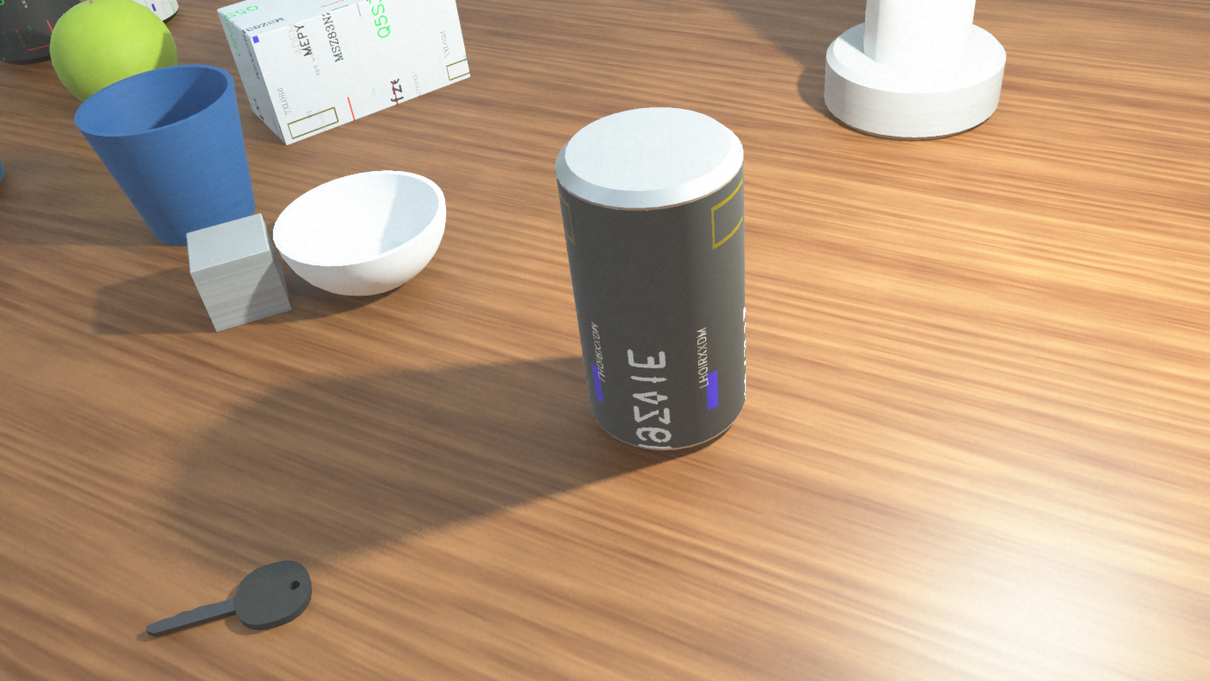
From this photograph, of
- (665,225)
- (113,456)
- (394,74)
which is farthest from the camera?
(394,74)

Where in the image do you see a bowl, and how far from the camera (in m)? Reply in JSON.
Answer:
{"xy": [363, 232], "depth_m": 0.535}

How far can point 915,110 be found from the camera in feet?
1.81

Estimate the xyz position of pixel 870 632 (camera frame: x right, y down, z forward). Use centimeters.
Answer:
(8.8, 9.7, 32.9)

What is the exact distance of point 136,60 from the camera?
0.66 metres

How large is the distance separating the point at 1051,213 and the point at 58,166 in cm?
60.3

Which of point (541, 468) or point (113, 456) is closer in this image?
point (541, 468)

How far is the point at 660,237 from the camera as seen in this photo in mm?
330

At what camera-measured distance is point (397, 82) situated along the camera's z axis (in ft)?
2.17

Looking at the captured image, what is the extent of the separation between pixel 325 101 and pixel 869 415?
0.41 m

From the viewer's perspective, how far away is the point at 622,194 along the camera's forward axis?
1.067ft

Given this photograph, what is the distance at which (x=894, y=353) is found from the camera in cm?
43.2

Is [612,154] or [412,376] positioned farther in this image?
[412,376]

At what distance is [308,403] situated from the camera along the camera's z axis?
1.461 ft

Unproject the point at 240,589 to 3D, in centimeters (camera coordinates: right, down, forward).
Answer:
(-13.4, 9.1, 36.4)

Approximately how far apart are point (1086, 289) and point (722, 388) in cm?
19.1

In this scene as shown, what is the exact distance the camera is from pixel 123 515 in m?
0.40

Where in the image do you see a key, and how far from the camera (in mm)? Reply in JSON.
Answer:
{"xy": [251, 601], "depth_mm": 360}

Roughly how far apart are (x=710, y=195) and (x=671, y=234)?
0.02m
